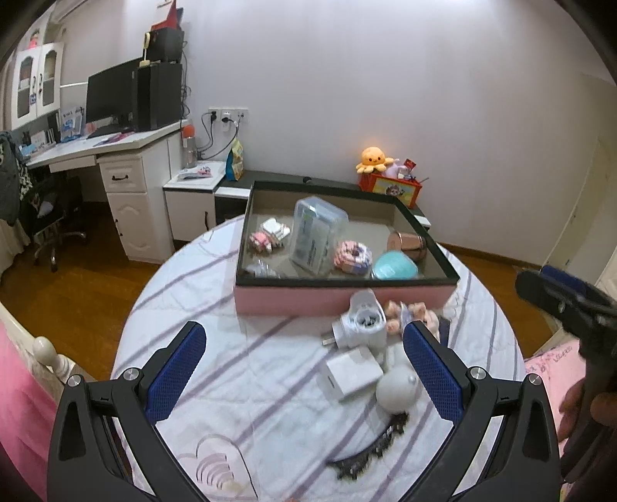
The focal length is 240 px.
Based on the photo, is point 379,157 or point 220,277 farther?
point 379,157

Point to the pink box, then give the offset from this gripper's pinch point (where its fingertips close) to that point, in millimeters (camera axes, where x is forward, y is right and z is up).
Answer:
[308,299], offset (116, 7, -13)

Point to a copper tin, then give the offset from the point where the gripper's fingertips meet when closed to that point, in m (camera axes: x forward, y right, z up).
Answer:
(406, 243), offset (0.206, 0.158, 0.051)

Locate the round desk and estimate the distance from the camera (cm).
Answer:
(216, 347), 21.4 cm

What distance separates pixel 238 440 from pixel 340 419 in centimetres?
9.2

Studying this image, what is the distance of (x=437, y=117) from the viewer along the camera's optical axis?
114.0 centimetres

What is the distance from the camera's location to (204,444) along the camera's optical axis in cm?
13.6

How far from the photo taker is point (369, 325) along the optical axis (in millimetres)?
222

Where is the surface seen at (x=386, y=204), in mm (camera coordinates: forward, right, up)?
(444, 166, 99)

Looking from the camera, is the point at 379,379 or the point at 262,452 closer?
the point at 262,452

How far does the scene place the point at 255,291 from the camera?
232mm

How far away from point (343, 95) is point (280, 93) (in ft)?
1.169

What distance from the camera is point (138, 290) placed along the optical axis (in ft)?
3.446

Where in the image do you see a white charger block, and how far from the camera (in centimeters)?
(353,372), 19.8 centimeters

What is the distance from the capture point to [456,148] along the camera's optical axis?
125.0 cm

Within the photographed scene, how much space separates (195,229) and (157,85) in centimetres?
84.1

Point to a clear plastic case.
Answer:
(317, 235)

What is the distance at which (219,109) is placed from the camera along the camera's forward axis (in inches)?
45.43

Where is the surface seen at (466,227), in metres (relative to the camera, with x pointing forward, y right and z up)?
(1.626, 1.354, 0.220)

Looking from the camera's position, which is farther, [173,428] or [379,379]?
[379,379]

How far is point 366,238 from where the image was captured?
40.3cm

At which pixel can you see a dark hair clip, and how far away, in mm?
(368, 450), 147 mm

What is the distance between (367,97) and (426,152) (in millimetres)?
527
